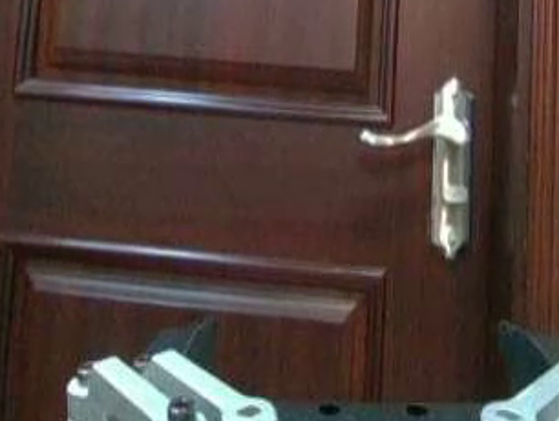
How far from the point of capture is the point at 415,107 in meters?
0.66

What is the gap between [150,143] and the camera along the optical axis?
2.284 feet

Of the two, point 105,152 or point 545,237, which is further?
point 105,152

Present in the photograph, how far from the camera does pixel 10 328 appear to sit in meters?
0.71

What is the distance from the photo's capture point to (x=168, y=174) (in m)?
0.69

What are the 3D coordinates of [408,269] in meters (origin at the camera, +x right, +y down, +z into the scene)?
(0.143, 0.049, 0.658)

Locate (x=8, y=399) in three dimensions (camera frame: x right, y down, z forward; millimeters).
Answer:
(-302, 157, 710)

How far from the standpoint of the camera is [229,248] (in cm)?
68.4

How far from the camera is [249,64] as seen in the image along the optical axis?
26.96 inches

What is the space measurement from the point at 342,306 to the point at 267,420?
0.53 metres

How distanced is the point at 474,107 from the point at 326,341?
256mm

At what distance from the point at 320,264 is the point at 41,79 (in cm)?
36.3

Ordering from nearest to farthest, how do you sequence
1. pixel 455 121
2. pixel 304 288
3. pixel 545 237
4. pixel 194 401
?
1. pixel 194 401
2. pixel 545 237
3. pixel 455 121
4. pixel 304 288

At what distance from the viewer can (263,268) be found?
0.68 metres

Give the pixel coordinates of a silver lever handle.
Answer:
(441,158)

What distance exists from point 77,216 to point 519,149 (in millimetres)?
488

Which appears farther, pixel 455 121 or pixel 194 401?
pixel 455 121

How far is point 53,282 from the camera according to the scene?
706 mm
